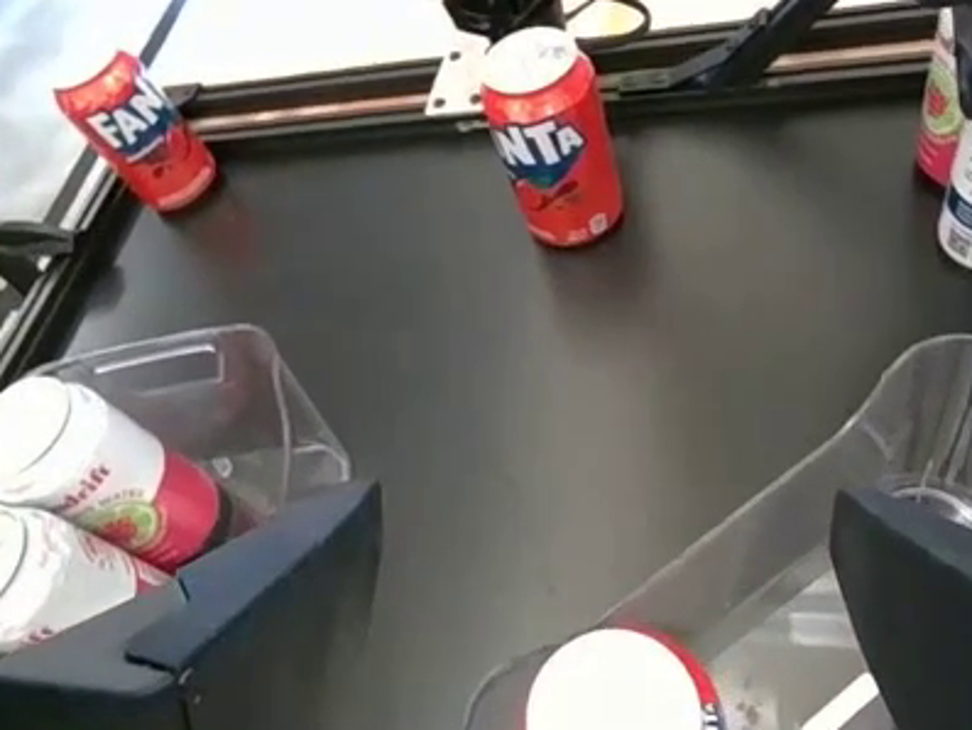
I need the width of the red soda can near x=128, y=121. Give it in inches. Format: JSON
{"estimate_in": 2.5}
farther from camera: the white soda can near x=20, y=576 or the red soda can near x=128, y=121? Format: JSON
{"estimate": "red soda can"}
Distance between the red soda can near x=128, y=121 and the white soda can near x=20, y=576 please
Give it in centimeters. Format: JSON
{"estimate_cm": 37.3}
